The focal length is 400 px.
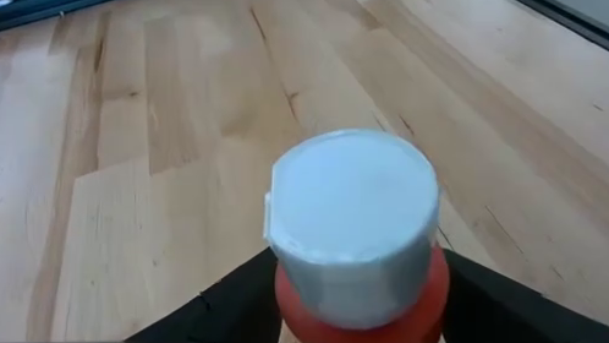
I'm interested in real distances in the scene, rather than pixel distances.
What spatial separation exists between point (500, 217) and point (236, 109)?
165 millimetres

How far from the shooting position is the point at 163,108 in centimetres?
26.8

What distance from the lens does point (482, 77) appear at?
0.233m

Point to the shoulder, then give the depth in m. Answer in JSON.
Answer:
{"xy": [295, 319], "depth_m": 0.078}

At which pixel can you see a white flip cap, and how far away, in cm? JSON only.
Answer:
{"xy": [352, 224], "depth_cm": 5.7}

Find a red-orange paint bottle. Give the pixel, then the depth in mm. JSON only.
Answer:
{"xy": [358, 325], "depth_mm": 69}

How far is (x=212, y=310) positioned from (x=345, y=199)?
31 mm

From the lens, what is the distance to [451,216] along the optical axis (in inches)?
6.67

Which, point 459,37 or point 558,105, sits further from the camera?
point 459,37

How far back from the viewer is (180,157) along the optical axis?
0.230 metres

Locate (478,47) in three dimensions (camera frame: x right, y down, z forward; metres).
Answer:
(0.113, -0.080, 0.256)

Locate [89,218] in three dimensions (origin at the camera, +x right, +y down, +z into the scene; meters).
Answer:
(-0.111, 0.025, 0.208)

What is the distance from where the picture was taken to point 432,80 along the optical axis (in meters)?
0.239

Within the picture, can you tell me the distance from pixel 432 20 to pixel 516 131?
0.425 ft

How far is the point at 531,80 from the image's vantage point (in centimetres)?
22.4

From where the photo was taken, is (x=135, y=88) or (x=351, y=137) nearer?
(x=351, y=137)

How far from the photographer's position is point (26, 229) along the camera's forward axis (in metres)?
0.211

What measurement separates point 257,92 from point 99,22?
228 millimetres

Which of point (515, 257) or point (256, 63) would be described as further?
point (256, 63)

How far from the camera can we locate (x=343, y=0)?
0.337 metres
